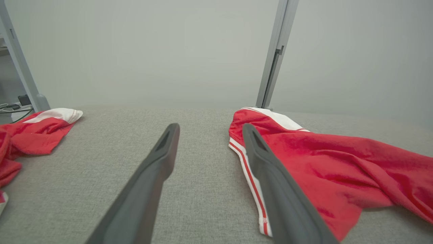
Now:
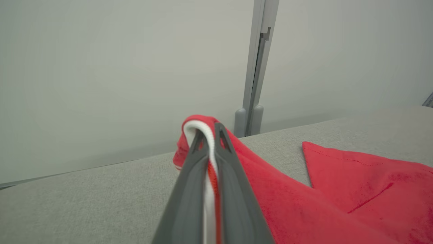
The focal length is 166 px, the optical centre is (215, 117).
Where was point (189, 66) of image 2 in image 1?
[221, 62]
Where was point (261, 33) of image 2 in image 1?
[276, 49]
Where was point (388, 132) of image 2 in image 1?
[358, 121]
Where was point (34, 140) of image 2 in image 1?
[98, 96]
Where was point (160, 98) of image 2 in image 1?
[195, 82]
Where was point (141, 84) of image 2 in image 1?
[185, 69]
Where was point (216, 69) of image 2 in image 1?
[239, 69]
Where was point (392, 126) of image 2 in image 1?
[365, 120]
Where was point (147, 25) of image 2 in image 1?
[200, 30]
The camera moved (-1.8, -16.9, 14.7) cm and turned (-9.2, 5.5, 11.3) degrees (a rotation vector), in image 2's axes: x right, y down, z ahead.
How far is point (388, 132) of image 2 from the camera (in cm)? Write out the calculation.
Match in image 1: (358, 121)
Lens distortion: too large to triangulate
Estimated depth ≈ 33.2 cm
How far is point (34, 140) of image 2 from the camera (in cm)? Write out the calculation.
Match in image 1: (98, 96)
Lens distortion: too large to triangulate
Estimated depth ≈ 51.1 cm
